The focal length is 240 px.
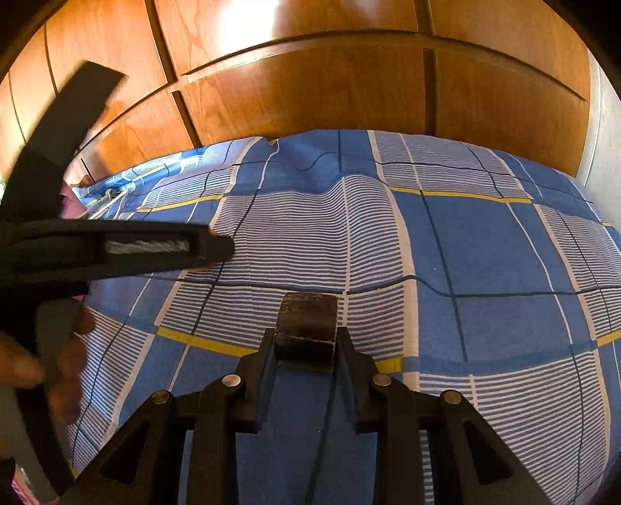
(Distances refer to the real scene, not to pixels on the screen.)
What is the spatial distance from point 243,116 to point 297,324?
0.347 metres

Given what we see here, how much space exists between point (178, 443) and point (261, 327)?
0.280 ft

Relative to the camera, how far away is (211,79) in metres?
0.258

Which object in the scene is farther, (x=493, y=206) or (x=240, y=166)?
(x=240, y=166)

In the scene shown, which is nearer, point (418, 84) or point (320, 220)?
point (320, 220)

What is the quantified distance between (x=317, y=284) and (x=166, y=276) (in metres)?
0.134

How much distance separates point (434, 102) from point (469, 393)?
0.353 meters

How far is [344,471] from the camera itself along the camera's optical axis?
7.6cm

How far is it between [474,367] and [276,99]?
1.237 feet

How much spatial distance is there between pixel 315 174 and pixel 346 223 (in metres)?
0.085

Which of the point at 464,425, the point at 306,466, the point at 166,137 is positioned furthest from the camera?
the point at 166,137

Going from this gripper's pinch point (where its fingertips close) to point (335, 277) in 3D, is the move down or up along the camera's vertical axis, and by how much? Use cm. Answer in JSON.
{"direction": "up", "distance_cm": 3.2}

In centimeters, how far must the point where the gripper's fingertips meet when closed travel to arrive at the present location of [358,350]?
3.1

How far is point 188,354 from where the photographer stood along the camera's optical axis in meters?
0.130

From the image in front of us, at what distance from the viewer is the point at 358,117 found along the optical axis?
0.940ft

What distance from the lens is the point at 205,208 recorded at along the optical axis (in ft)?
0.772

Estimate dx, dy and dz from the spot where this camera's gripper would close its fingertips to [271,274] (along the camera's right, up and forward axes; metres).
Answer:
(-0.024, 0.034, 0.031)

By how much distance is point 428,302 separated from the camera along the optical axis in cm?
11.1

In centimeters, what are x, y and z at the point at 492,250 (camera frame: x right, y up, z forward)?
(13.8, 1.5, 13.6)

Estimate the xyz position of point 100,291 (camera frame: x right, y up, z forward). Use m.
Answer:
(-0.218, -0.022, 0.184)

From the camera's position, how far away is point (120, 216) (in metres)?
0.282

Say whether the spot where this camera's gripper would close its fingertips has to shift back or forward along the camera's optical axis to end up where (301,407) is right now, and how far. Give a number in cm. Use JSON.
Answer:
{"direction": "back", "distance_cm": 2.8}

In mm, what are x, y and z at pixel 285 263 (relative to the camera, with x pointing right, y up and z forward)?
(-14, 5, 163)

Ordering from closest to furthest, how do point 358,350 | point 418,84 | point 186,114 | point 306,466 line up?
point 306,466 → point 358,350 → point 418,84 → point 186,114

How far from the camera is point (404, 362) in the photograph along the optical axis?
9.3 centimetres

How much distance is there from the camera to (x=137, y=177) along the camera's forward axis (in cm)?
38.7

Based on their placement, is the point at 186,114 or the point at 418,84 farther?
the point at 186,114
